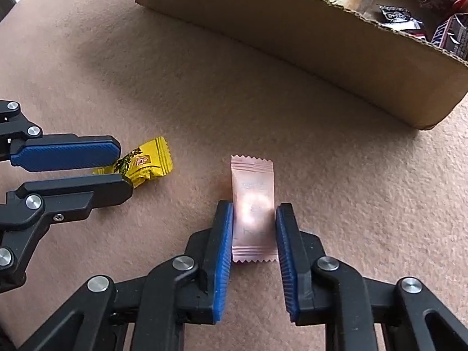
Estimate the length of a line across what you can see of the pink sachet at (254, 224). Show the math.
True size: about 4.9 cm
Edge pixels: (253, 157), (255, 262)
Apparent size = sqrt((255 - 253)^2 + (262 - 157)^2) = 105 px
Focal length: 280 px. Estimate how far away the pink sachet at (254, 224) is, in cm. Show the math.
Depth = focal length * true size / apparent size = 280 * 4.9 / 105 = 13.1 cm
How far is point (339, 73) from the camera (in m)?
0.148
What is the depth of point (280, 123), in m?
0.154
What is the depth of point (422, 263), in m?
0.114
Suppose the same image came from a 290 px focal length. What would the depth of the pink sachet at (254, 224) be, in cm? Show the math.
Depth = focal length * true size / apparent size = 290 * 4.9 / 105 = 13.5 cm
